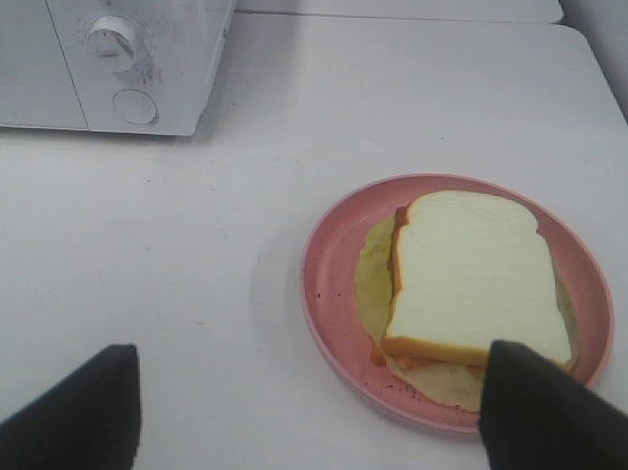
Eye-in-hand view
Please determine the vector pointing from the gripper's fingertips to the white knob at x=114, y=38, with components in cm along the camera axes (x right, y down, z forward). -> [-14.3, -17.0, 31.5]
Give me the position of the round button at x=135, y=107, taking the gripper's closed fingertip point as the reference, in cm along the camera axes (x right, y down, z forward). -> [-14.7, -13.5, 38.1]
